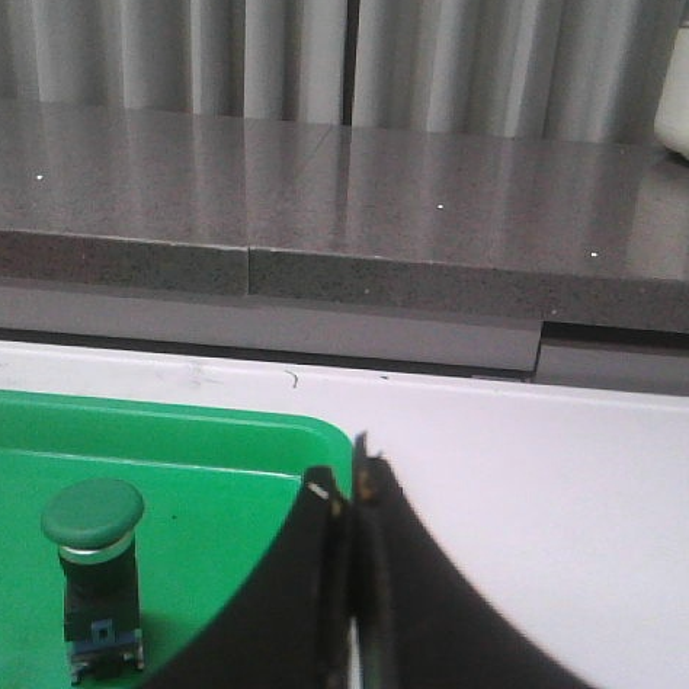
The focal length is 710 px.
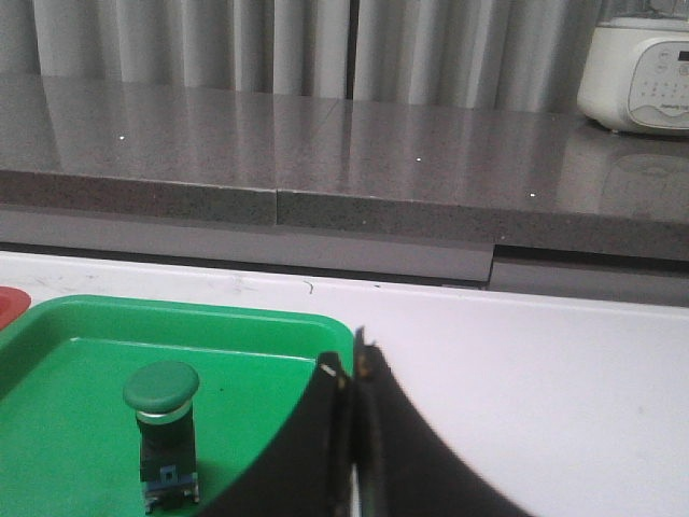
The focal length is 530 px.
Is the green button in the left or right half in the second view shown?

left

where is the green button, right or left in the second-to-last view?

left

